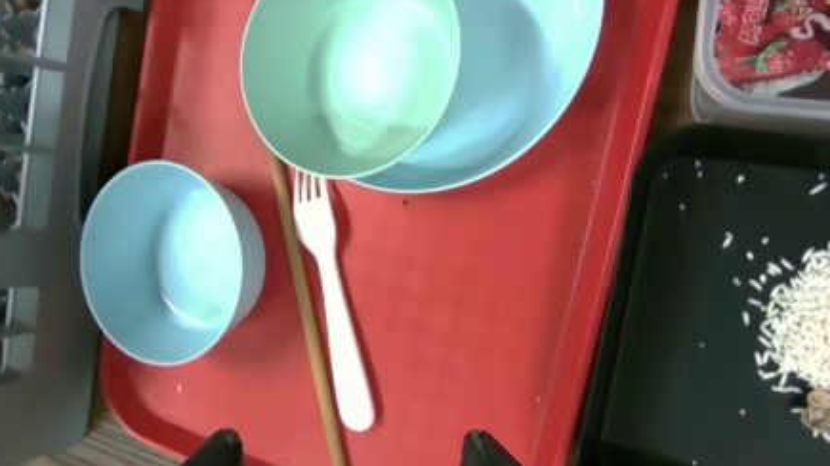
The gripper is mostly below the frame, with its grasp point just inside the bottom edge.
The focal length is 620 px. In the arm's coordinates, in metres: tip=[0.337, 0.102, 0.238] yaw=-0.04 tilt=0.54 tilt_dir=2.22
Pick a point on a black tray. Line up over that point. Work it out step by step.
Black tray: at (703, 459)
Spot straight below the gripper: (522, 290)
Gap right in the picture ~ 0.085 m
Gap up in the picture ~ -0.078 m
Picture right, in the arm's axes = (cos(yaw), sin(yaw)) = (cos(-0.04), sin(-0.04)) = (0.999, -0.040)
Picture up, in the arm's axes = (-sin(yaw), cos(yaw)) = (0.040, 0.999)
Move = gap right * picture right + gap up * picture up = 0.085 * (0.999, -0.040) + (-0.078) * (0.040, 0.999) = (0.082, -0.081) m
New position = tip + move = (0.337, 0.102) + (0.082, -0.081) = (0.419, 0.021) m
Distance to move = sqrt(0.082**2 + (-0.081)**2) = 0.115 m
Lined up to begin with (within 0.02 m)? 0.115 >= 0.02, so no
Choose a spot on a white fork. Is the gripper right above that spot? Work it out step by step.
White fork: at (311, 201)
Spot straight below the gripper: (522, 290)
Gap right in the picture ~ -0.117 m
Gap up in the picture ~ 0.046 m
Picture right, in the arm's axes = (cos(yaw), sin(yaw)) = (cos(-0.04), sin(-0.04)) = (0.999, -0.040)
Picture up, in the arm's axes = (-sin(yaw), cos(yaw)) = (0.040, 0.999)
Move = gap right * picture right + gap up * picture up = -0.117 * (0.999, -0.040) + 0.046 * (0.040, 0.999) = (-0.115, 0.051) m
New position = tip + move = (0.337, 0.102) + (-0.115, 0.051) = (0.222, 0.153) m
Distance to move = sqrt((-0.115)**2 + 0.051**2) = 0.126 m
Lined up (within 0.02 m)? 0.126 >= 0.02, so no
